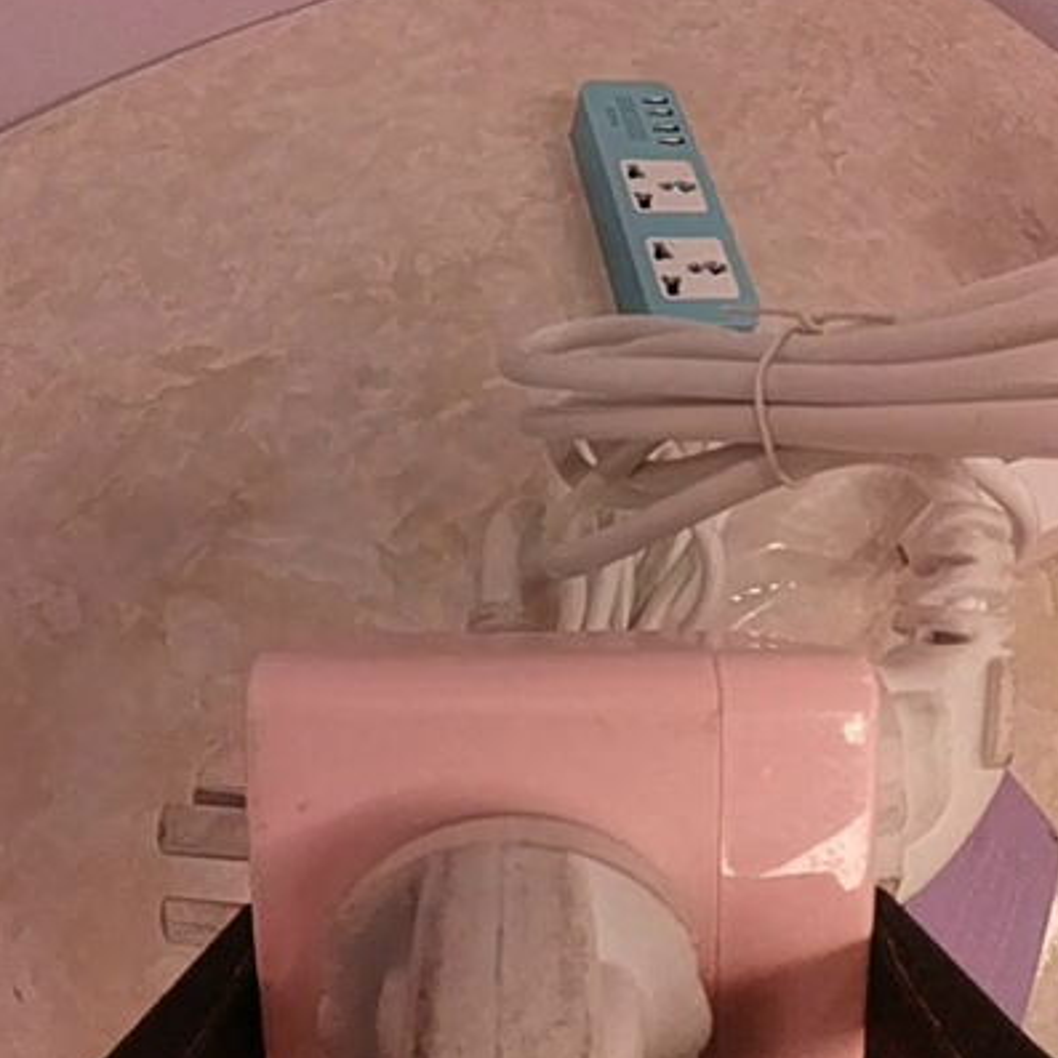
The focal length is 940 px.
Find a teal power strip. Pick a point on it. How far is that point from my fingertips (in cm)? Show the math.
Where the fingertips would meet: at (560, 941), depth ~ 9.4 cm
Teal power strip: at (667, 241), depth ~ 38.6 cm
Ahead = object depth - fingertip depth = 38.6 - 9.4 = 29.2 cm
Right of the fingertips ~ 4.8 cm
Down from the fingertips ~ -14.9 cm
Distance = sqrt(ahead**2 + right**2 + down**2) = sqrt(29.2**2 + 4.8**2 + (-14.9)**2) = 33.1 cm
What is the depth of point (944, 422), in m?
0.113
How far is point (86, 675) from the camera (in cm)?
28.9
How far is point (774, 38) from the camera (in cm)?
53.7
